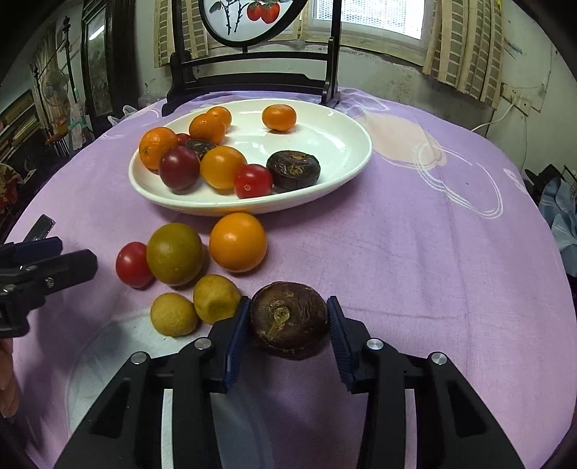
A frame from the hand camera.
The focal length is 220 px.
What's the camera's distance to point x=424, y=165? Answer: ~0.223 meters
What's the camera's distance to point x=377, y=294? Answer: ~0.133 meters
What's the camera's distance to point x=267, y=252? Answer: ~0.150 meters
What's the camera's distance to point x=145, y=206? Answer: ~0.179 meters
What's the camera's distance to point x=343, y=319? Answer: ~0.094 meters
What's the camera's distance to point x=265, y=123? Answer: ~0.249 meters
